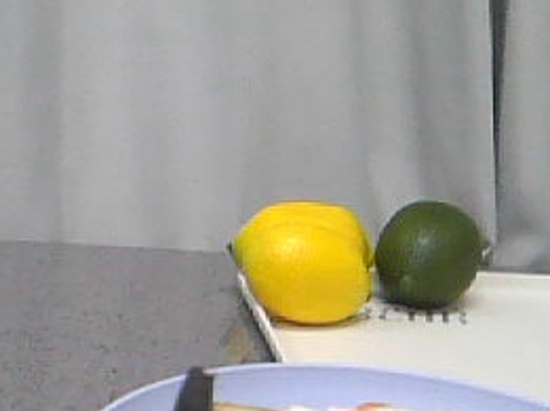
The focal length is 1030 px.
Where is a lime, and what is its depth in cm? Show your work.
Location: (428, 251)
Endpoints: (416, 306), (441, 203)
Apparent span = sqrt((441 - 416)**2 + (306 - 203)**2) = 106 px
Physical span ~ 6.8 cm
Distance from the camera = focal length * physical span / apparent span = 1030 * 6.8 / 106 = 66.1 cm
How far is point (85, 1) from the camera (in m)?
0.755
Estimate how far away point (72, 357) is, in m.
0.549
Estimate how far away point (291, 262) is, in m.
0.593
